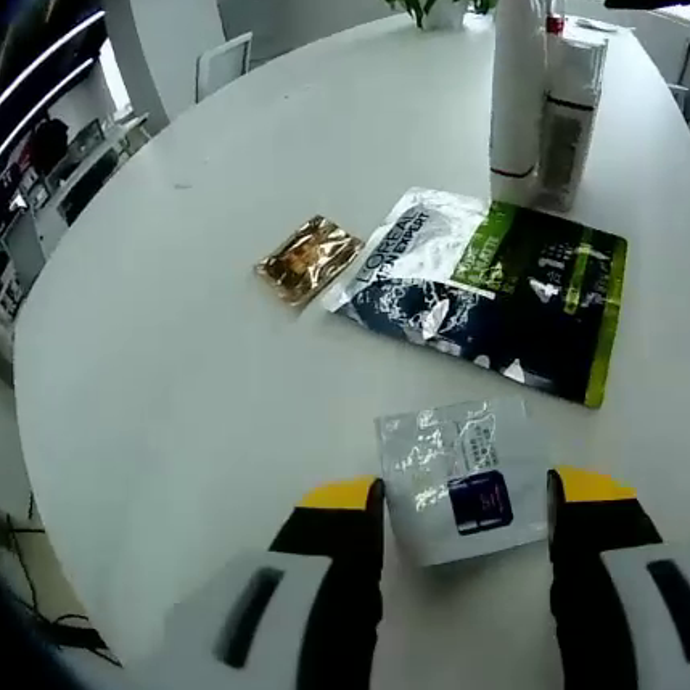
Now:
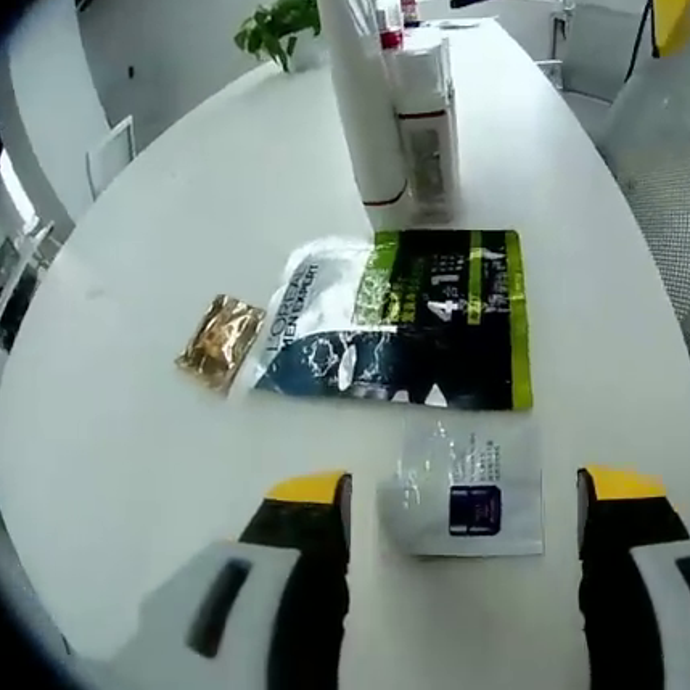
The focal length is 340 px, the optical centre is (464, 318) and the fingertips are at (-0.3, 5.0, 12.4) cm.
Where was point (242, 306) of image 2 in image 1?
[340, 233]
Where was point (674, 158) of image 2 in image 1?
out of view
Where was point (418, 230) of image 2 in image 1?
[535, 211]
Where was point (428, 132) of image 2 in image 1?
[571, 122]
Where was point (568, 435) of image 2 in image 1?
[624, 443]
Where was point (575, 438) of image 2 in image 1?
[628, 448]
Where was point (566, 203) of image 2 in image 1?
[675, 228]
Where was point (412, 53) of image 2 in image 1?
[572, 44]
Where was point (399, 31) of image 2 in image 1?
[561, 19]
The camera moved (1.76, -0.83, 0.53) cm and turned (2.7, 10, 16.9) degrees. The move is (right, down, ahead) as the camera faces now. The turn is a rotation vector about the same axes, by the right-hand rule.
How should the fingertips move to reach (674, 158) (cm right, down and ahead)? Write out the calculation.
Match in image 1: out of view, so can't triangulate
Depth by eye: about 21.1 cm
Right of the camera: about 16.8 cm
Down from the camera: about -12.8 cm
From the fingertips = (right, down, depth) - fingertips = (16.8, -12.8, 21.1) - (-0.3, 5.0, 12.4) = (17.1, -17.8, 8.7) cm
Between the fingers? no
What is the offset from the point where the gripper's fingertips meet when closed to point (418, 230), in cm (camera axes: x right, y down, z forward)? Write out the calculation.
Match in image 1: (535, 211)
Lens distortion: too large to triangulate
Depth by eye: about 21.9 cm
Right of the camera = (x - centre x) * depth / focal length = (418 - 464) * 21.9 / 340 = -3.0 cm
Down from the camera = (y - centre y) * depth / focal length = (230 - 318) * 21.9 / 340 = -5.7 cm
From the fingertips = (right, down, depth) - fingertips = (-3.0, -5.7, 21.9) - (-0.3, 5.0, 12.4) = (-2.7, -10.7, 9.5) cm
Between the fingers? no
